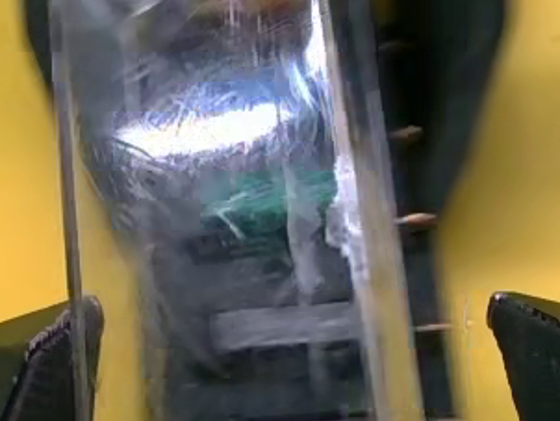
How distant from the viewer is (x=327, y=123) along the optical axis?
9.6 centimetres

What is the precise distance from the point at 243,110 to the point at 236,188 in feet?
0.036

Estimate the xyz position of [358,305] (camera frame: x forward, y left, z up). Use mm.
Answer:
(87, -9, -11)

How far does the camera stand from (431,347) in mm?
112

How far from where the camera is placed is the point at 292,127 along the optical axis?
97 mm

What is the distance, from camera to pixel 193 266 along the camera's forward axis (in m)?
0.095

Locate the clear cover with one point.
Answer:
(214,130)

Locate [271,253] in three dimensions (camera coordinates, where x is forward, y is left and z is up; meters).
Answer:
(0.093, 0.001, -0.006)

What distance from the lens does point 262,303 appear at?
91mm

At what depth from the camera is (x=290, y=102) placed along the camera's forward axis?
0.321ft

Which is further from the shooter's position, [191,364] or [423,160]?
[423,160]

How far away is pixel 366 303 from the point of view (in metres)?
0.087

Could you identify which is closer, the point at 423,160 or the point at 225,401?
the point at 225,401

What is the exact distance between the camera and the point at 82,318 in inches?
3.65

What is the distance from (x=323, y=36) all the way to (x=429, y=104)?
0.025 metres

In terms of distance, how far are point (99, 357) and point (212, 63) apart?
0.141ft

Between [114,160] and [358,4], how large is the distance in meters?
0.042
